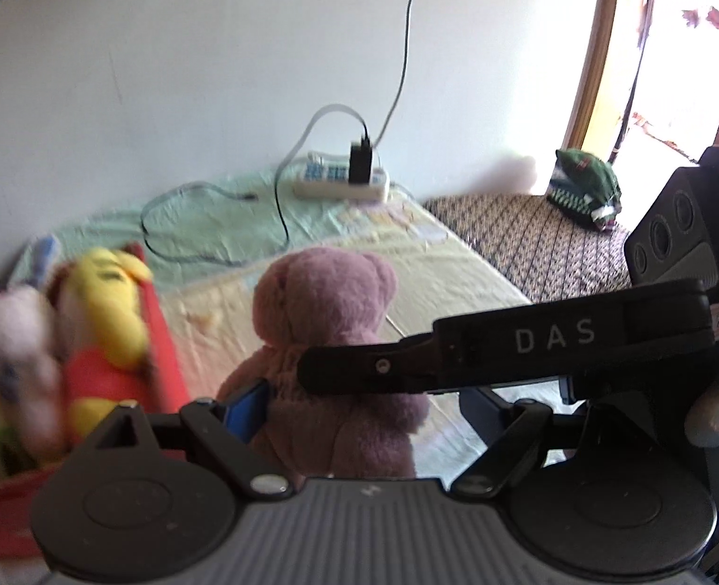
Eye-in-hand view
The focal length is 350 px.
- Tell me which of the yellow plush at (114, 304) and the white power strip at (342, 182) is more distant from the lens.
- the white power strip
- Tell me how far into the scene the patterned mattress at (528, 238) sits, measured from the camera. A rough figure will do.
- roughly 82 cm
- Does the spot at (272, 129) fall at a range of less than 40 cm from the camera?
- nope
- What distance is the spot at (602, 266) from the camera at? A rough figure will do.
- roughly 77 cm
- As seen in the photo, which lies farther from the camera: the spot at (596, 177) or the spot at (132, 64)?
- the spot at (596, 177)
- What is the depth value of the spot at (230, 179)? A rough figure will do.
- roughly 65 cm
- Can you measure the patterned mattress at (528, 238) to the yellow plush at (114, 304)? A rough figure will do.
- roughly 88 cm
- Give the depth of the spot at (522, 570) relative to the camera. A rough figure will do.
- roughly 4 cm
